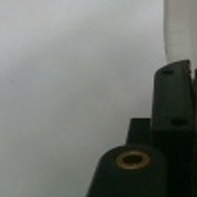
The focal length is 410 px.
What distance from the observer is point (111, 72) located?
244 mm

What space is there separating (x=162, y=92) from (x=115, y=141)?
0.406ft

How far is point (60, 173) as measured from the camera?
20.5 centimetres

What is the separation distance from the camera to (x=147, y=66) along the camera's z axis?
247 millimetres

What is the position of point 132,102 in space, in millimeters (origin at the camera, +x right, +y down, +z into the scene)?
(20, 2, 230)

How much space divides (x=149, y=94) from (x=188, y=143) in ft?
0.513

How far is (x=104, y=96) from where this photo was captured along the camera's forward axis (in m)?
0.233

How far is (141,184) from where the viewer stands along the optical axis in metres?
0.067

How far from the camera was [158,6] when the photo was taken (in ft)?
0.924

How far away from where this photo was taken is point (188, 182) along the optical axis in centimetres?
8.0

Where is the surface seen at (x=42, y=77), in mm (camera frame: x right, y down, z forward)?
(-31, -12, 242)

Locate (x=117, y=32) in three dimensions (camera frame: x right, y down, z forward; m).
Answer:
(0.013, -0.043, 0.265)

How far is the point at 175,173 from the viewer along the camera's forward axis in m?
0.081

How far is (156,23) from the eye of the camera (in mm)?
271
